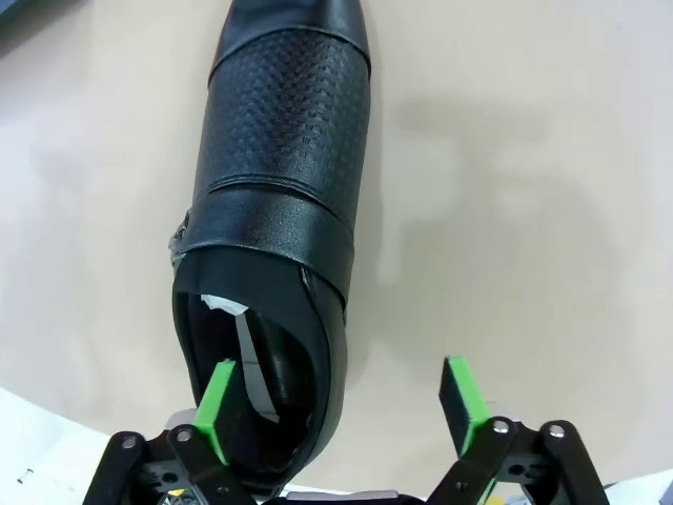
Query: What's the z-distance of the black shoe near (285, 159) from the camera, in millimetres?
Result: Estimated at 134 mm.
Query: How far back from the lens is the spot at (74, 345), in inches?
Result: 11.4 in or so.
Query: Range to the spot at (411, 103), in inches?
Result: Depth: 7.2 in.
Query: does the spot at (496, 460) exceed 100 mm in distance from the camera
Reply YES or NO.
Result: NO
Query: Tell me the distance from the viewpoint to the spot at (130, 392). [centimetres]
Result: That's 28.6 cm.
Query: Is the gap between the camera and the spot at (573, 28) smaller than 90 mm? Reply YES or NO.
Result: NO
